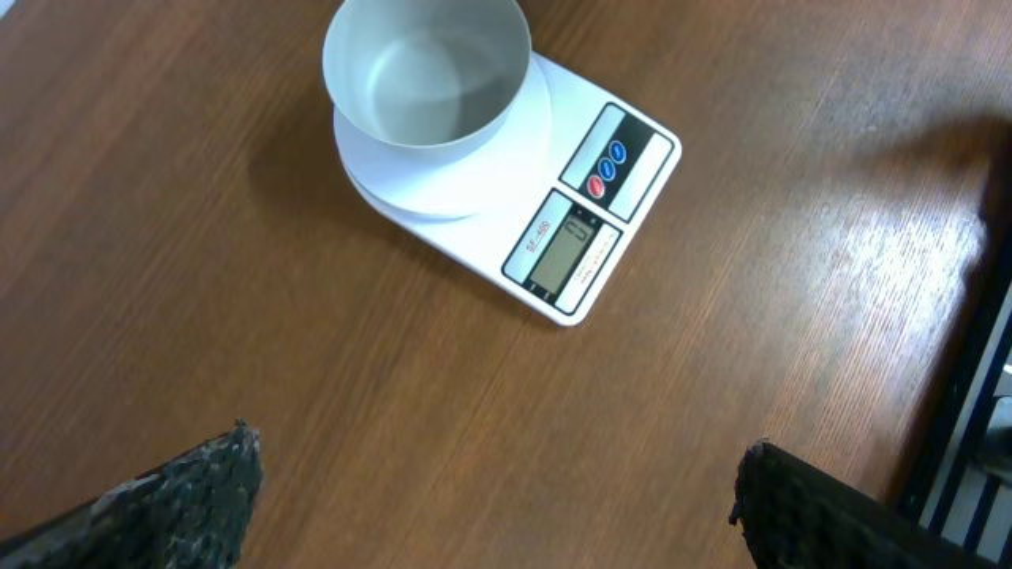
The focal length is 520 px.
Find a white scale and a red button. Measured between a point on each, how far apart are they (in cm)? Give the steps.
White scale: at (532, 211), depth ≈ 33.8 cm
Red button: at (595, 184), depth ≈ 34.4 cm
Offset across the image ≈ 4.7 cm
Depth offset = 34.4 - 33.8 = 0.6 cm
Straight-line distance = √(offset across the image² + depth offset²) = √(4.7² + 0.6²) = 4.7 cm
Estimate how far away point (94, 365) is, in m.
0.35
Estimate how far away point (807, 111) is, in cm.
37.0
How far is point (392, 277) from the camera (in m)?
0.36
